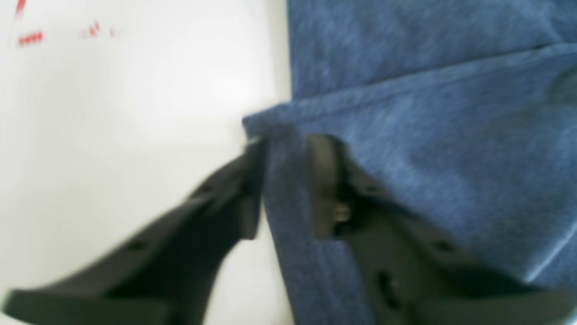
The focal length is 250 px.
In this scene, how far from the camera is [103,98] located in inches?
5.12

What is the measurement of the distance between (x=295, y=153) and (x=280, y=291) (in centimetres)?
7.3

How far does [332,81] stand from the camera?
12.6 centimetres

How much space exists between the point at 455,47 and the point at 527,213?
0.092 meters

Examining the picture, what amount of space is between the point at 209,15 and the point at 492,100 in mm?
159

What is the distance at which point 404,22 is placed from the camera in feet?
0.426

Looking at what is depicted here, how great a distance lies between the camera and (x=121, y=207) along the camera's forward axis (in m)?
0.127

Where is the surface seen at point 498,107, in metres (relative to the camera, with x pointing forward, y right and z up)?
(0.125, 0.106, 0.030)

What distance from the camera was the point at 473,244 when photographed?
12.1cm

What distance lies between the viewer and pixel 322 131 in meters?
0.124

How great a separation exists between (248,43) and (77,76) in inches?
3.68

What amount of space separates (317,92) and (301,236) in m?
0.073

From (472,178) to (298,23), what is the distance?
0.121 m

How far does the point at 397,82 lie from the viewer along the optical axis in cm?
12.7

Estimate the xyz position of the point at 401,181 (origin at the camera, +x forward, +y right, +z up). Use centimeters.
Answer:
(12.3, 5.4, -0.8)

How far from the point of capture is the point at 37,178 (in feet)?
0.411

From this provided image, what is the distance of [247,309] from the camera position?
12.8cm

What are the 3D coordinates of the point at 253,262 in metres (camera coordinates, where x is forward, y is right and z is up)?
(0.129, -0.021, -0.051)
